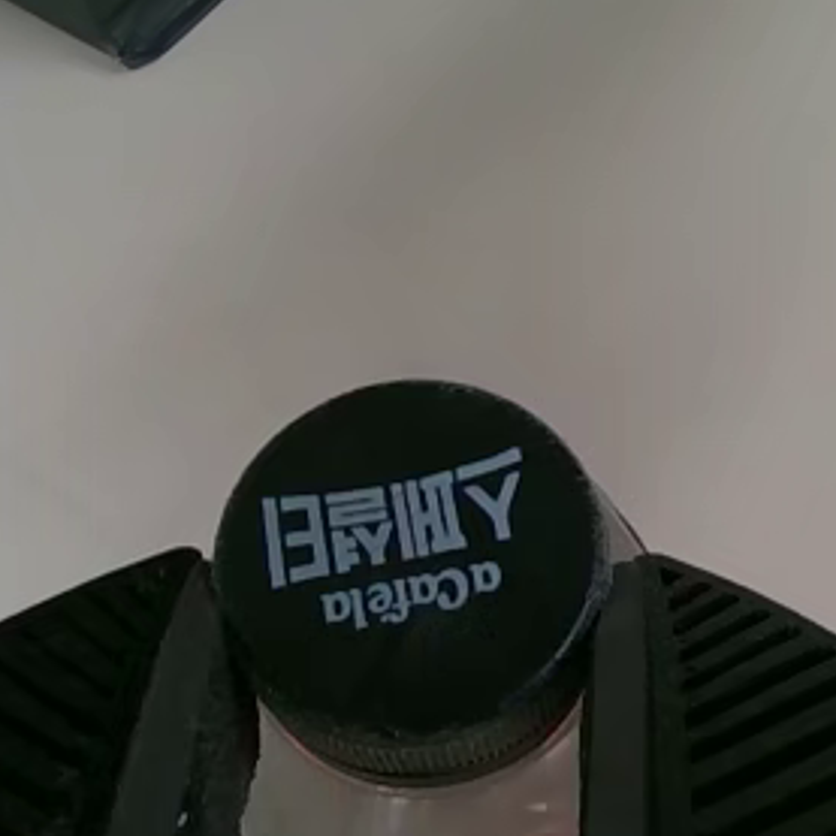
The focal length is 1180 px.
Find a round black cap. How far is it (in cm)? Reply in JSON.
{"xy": [414, 568], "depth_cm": 11.6}
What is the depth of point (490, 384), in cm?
32.7
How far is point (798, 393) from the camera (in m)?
0.322
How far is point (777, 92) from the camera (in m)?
0.372
